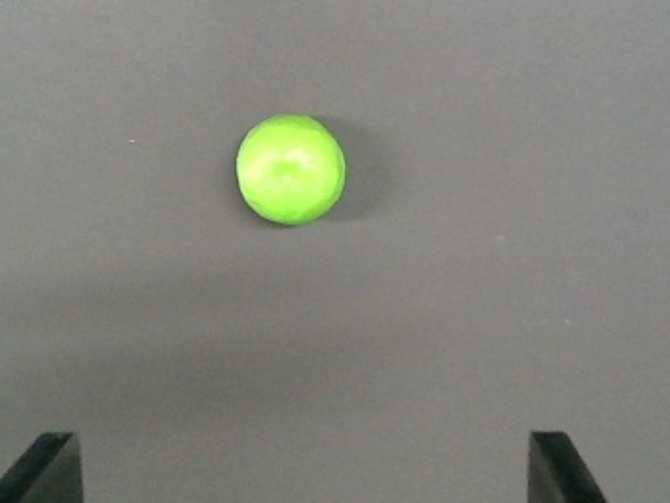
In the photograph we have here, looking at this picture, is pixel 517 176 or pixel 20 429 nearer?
pixel 517 176

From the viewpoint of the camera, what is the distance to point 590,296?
60.0cm

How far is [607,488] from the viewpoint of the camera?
64.4 centimetres

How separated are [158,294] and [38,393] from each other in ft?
0.445

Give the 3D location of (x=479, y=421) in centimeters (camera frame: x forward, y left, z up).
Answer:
(63.1, -11.8, -13.7)

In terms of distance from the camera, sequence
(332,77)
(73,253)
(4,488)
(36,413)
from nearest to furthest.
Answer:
(4,488) → (332,77) → (73,253) → (36,413)

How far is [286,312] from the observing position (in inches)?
24.08

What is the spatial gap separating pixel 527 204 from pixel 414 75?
13.0 centimetres

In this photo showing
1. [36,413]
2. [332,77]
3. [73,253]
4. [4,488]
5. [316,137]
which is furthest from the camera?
[36,413]

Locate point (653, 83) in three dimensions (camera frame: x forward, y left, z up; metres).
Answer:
(0.553, -0.236, 0.124)

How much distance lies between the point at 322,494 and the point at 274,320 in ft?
0.516

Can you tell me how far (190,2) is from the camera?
0.548 metres

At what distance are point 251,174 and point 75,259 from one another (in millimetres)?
177

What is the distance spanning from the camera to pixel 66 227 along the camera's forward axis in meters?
0.598

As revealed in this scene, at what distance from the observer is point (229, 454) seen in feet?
2.123

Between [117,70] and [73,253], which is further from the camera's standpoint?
[73,253]

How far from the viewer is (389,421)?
2.079ft

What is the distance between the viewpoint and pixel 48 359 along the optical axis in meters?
0.630

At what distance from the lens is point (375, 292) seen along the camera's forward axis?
23.80 inches

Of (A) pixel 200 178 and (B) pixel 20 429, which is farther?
(B) pixel 20 429

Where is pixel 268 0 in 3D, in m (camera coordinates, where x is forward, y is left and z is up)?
(0.546, 0.048, 0.183)

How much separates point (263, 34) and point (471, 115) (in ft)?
0.546

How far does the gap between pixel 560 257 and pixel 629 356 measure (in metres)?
0.101
